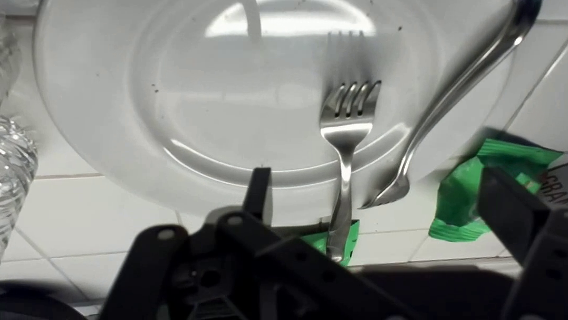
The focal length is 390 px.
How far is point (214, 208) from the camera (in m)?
0.244
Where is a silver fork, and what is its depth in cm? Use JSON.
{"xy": [347, 112], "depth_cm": 20.5}
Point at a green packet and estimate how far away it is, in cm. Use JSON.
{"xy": [523, 160], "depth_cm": 27.6}
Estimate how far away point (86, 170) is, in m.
0.237
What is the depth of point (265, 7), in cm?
15.8
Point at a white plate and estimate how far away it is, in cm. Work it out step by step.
Pixel: (202, 34)
Edge pixels: (37, 79), (442, 79)
Span in pixels = 442 - 37 = 405 px
Actual span ≈ 18.0 cm
Depth = focal length × actual span / span in pixels = 390 × 18.0 / 405 = 17.3 cm
